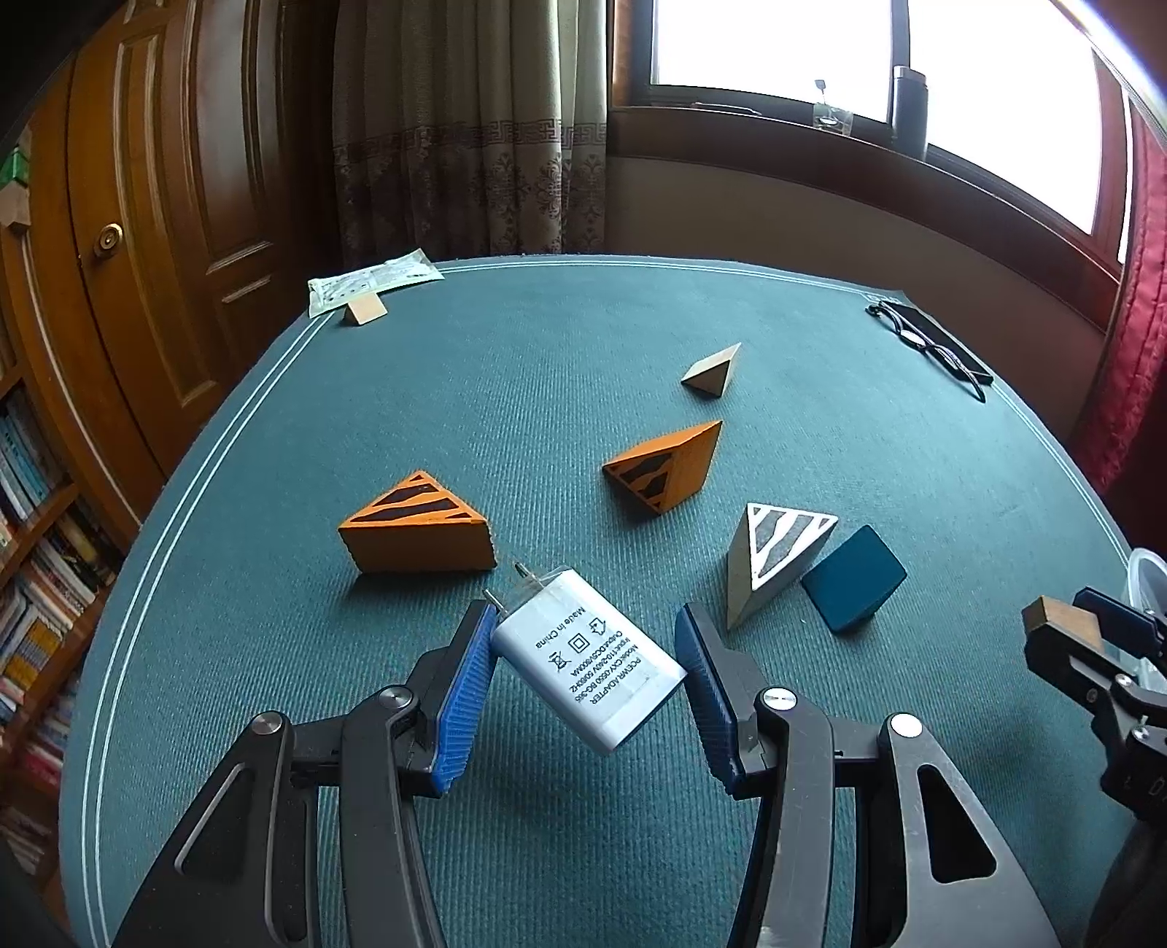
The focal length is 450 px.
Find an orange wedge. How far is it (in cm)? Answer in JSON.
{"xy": [415, 526], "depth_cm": 15.1}
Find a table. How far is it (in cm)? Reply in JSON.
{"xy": [510, 380], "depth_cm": 27.2}
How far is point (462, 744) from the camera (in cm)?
7.7
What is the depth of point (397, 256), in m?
0.820
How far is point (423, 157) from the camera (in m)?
0.661
